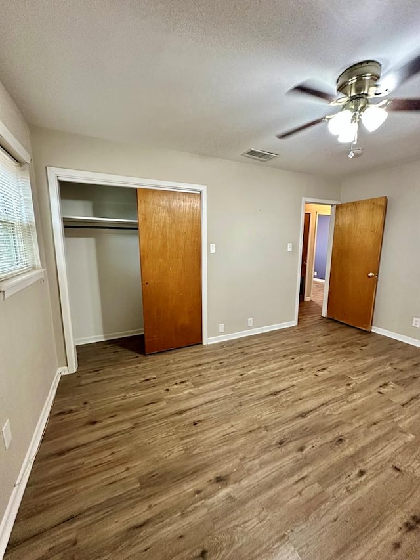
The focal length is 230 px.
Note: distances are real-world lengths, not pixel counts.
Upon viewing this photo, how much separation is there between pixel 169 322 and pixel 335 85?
277 centimetres

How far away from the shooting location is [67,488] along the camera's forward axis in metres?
1.36

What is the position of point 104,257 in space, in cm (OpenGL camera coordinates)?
(-153, 33, -334)

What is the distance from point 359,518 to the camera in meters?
1.21

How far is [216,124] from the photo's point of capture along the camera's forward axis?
81.4 inches

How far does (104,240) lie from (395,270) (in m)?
4.29

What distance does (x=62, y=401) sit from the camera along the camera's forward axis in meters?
2.12

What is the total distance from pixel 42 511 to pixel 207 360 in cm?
182

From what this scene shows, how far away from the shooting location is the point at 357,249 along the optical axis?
3725 millimetres

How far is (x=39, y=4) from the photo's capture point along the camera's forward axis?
40.4 inches

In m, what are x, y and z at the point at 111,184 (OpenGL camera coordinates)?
(-1.07, 1.04, -2.50)

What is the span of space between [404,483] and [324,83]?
2.59 meters

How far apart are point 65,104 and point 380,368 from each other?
155 inches

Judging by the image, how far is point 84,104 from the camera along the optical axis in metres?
1.76

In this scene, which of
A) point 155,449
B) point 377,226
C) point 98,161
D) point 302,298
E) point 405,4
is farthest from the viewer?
point 302,298

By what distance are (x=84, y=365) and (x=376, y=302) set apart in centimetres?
428

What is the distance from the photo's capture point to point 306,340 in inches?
132

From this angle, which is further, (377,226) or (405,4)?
(377,226)

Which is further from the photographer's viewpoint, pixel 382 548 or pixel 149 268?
pixel 149 268

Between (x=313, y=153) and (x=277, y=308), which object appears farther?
(x=277, y=308)

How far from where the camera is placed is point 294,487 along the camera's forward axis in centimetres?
137

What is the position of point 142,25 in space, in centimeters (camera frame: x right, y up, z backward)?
(-33, 125, -113)

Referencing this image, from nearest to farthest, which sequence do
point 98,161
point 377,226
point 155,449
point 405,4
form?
1. point 405,4
2. point 155,449
3. point 98,161
4. point 377,226
